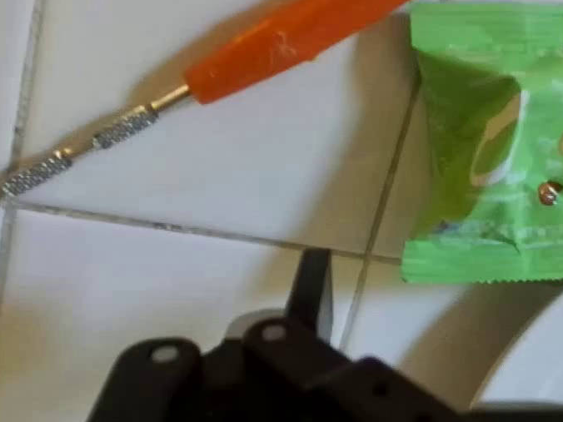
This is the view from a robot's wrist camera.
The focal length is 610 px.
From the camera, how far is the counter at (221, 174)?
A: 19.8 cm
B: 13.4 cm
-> A: 19.8 cm
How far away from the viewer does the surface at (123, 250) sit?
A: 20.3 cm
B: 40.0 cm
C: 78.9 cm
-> A: 20.3 cm
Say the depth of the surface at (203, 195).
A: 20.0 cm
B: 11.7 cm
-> A: 20.0 cm
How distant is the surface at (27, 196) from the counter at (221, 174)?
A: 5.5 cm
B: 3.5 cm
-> A: 5.5 cm
